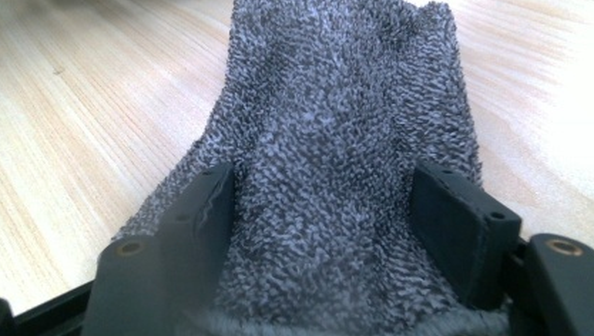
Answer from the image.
Operator: Any idea how far the grey terry cloth at (336, 174) is from pixel (110, 49)?
Robot: 15.3 centimetres
Operator: Which lies at a shorter distance from the camera: the grey terry cloth at (336, 174) or pixel (39, 80)?
Robot: The grey terry cloth at (336, 174)
Operator: Would pixel (16, 278) be farther from the viewpoint than pixel (375, 275)? Yes or no?
Robot: Yes
Operator: Depth of pixel (235, 234) from the viewer?
Robot: 9.0 centimetres
Operator: I want to know how far pixel (111, 190) is from the camera.
Robot: 12.3 centimetres
